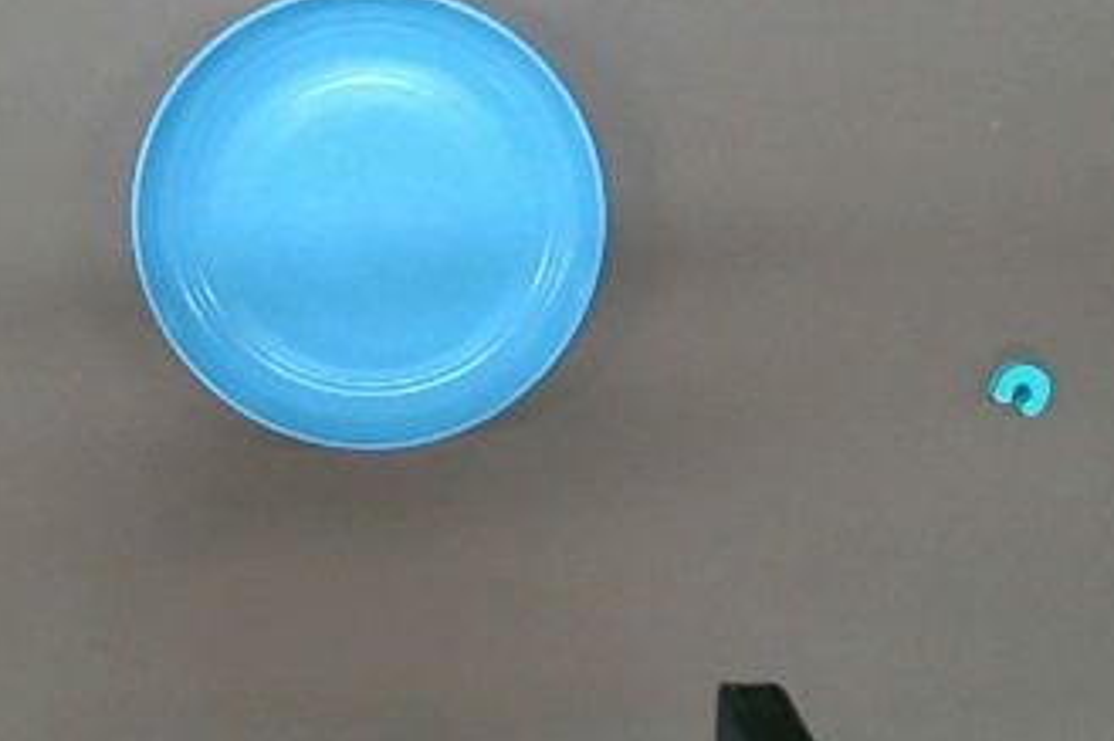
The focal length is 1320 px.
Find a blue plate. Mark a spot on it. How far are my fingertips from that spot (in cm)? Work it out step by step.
Where the fingertips would meet: at (334, 713), depth ~ 16.4 cm
Blue plate: at (374, 218), depth ~ 56.6 cm
Ahead = object depth - fingertip depth = 56.6 - 16.4 = 40.2 cm
Right of the fingertips ~ -0.8 cm
Down from the fingertips ~ -6.2 cm
Straight-line distance = sqrt(ahead**2 + right**2 + down**2) = sqrt(40.2**2 + (-0.8)**2 + (-6.2)**2) = 40.7 cm
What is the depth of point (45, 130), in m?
0.561
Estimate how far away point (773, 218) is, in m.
0.577
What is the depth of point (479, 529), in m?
0.598
